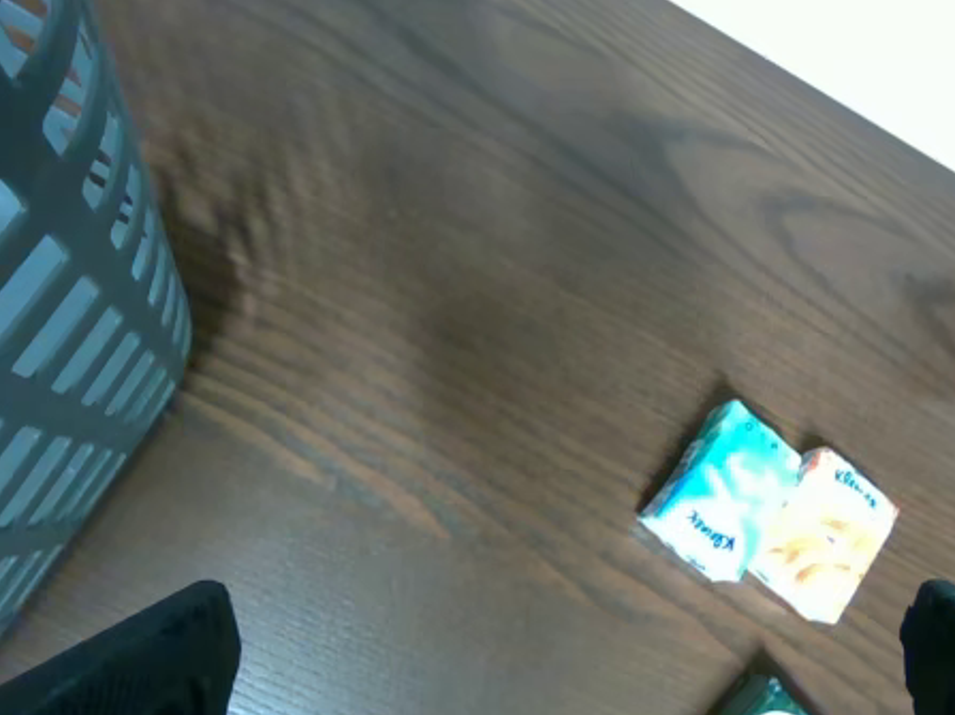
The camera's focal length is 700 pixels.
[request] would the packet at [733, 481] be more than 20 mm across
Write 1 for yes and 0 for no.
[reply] 1
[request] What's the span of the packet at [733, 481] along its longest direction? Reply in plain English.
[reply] Approximately 77 mm.
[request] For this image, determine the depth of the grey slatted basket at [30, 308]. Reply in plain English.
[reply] Roughly 158 mm.
